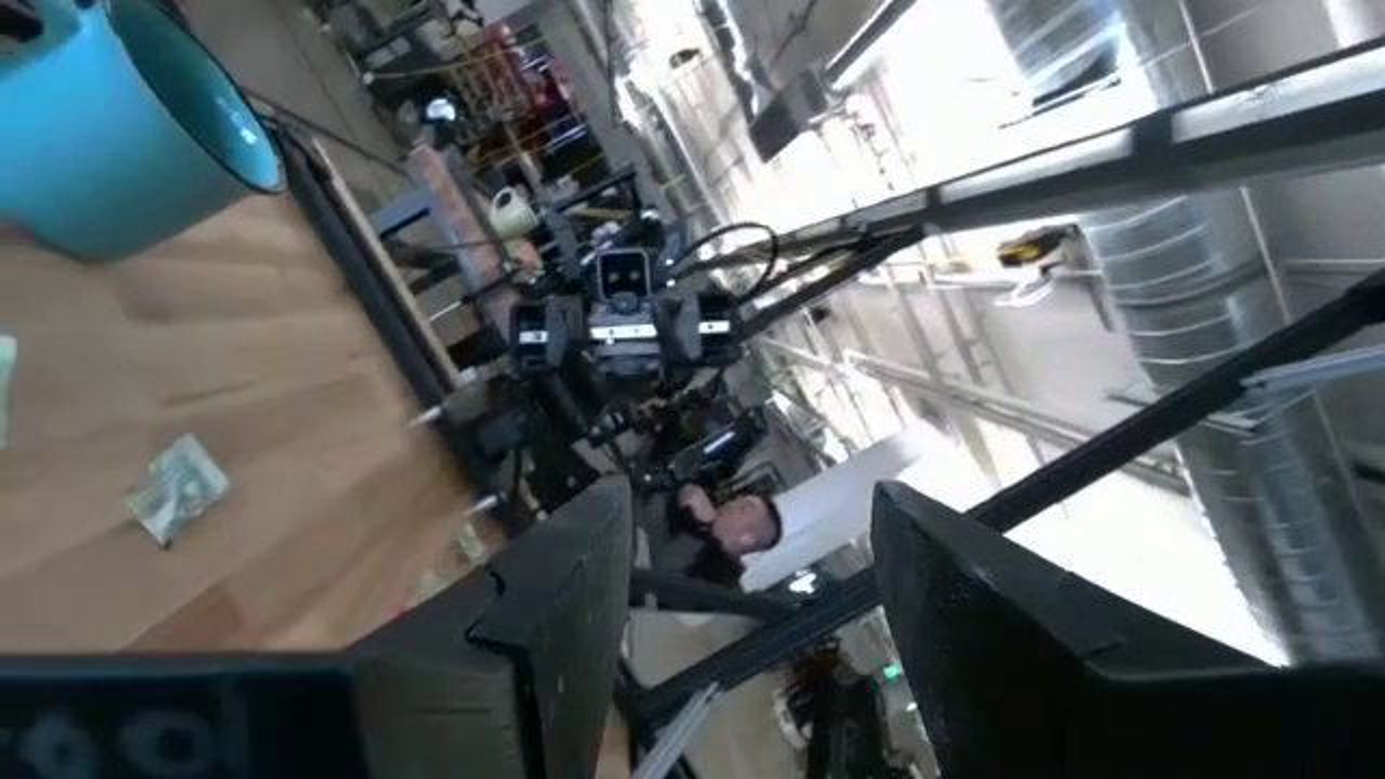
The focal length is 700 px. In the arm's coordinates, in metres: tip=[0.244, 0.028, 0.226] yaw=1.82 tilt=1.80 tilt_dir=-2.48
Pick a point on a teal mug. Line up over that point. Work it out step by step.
Teal mug: at (137, 148)
Spot straight below the gripper: below the image
Error right in the image ≈ -0.276 m
Error up in the image ≈ 0.197 m
Image right, in the arm's axes = (cos(yaw), sin(yaw)) = (cos(1.82), sin(1.82)) = (-0.247, 0.969)
Image up, in the arm's axes = (-sin(yaw), cos(yaw)) = (-0.969, -0.247)
Move = error right * image right + error up * image up = -0.276 * (-0.247, 0.969) + 0.197 * (-0.969, -0.247) = (-0.123, -0.316) m
Goal = tip + move = (0.244, 0.028) + (-0.123, -0.316) = (0.121, -0.288) m
Length of the move = sqrt((-0.123)^2 + (-0.316)^2) = 0.339 m
Lined up before moving (within 0.02 m)? 0.339 >= 0.02, so no
